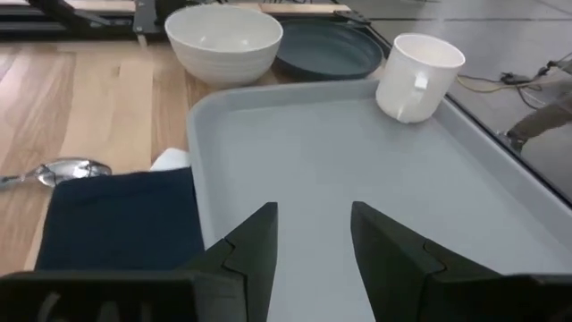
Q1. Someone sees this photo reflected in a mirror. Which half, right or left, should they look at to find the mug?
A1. left

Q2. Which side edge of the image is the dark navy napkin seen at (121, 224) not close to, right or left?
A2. right

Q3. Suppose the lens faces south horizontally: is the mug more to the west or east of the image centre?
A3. west

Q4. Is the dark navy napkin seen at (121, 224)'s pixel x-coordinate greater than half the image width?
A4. no

